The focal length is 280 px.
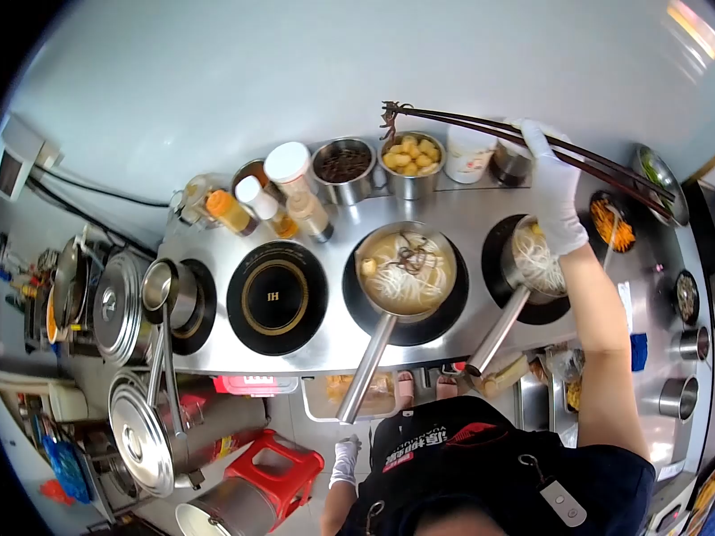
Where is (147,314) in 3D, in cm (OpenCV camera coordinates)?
(-62.8, 12.2, 62.8)

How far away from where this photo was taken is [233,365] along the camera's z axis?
0.871 m

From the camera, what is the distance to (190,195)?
26.28 inches

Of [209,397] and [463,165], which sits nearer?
[463,165]

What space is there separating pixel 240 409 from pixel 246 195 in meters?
0.997

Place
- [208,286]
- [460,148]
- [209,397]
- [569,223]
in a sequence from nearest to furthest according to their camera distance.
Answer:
[569,223] < [460,148] < [208,286] < [209,397]

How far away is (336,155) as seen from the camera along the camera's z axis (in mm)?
651

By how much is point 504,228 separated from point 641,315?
1.719ft

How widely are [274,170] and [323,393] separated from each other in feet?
2.649

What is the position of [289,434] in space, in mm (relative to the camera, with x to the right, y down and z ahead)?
(-397, 883, 1254)

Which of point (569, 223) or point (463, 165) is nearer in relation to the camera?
point (569, 223)

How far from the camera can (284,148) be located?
609 mm

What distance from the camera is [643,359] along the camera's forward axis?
0.411 m

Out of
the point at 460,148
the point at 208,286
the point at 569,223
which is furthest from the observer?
the point at 208,286

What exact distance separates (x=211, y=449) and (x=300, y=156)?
104.4cm

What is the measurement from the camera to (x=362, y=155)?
25.94 inches

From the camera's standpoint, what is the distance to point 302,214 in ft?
1.786

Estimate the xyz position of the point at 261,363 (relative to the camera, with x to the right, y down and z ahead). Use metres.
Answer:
(-0.342, 0.325, 0.873)

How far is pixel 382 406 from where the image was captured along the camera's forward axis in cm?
85.8

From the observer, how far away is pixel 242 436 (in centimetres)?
99.3

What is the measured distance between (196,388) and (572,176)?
55.55 inches

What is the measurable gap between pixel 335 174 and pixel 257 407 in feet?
3.753
